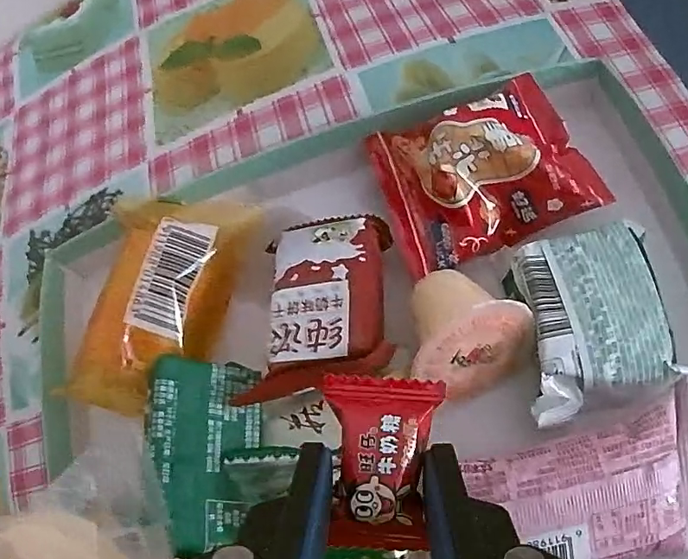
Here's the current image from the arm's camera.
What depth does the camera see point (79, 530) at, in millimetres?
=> 120 millimetres
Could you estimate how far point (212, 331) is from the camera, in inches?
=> 9 inches
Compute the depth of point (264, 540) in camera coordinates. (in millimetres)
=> 84 millimetres
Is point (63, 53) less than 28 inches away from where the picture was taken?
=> yep
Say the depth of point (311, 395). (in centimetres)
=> 19 centimetres
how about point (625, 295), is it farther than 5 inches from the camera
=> yep
